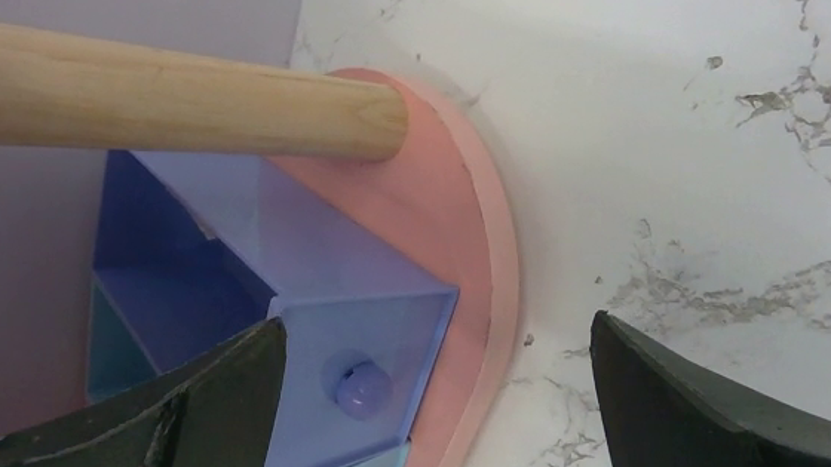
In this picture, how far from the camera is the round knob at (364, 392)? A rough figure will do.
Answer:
8 in.
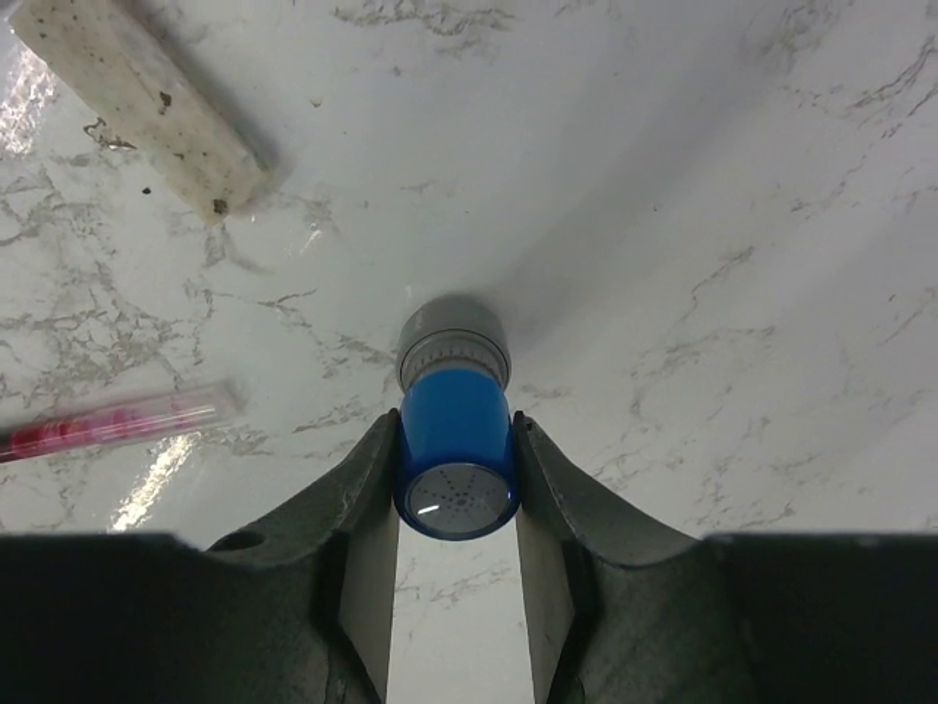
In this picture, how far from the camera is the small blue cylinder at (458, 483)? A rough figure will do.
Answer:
5 in.
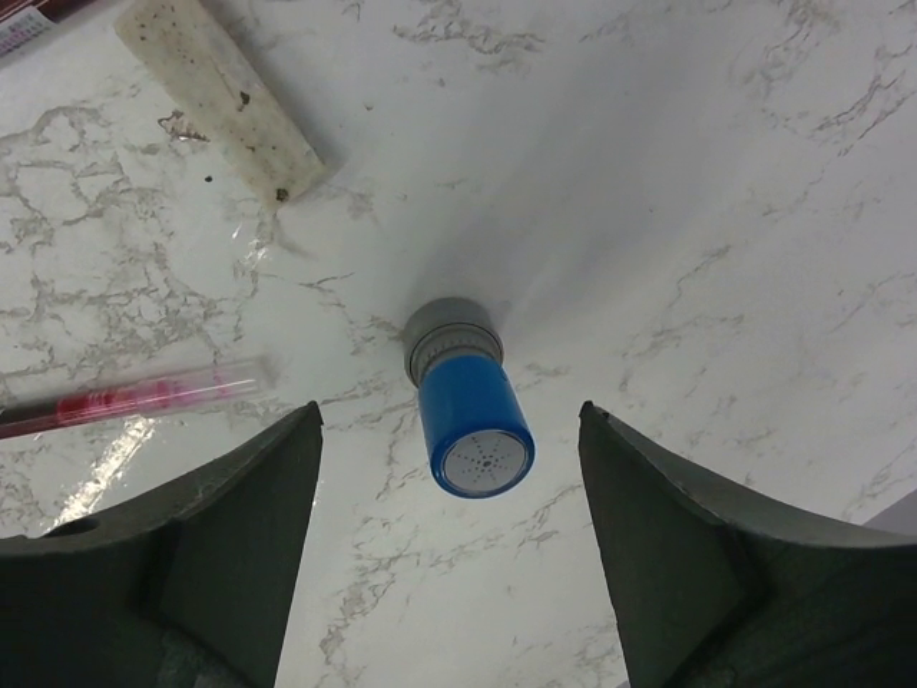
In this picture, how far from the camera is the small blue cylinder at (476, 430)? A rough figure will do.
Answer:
5 in.
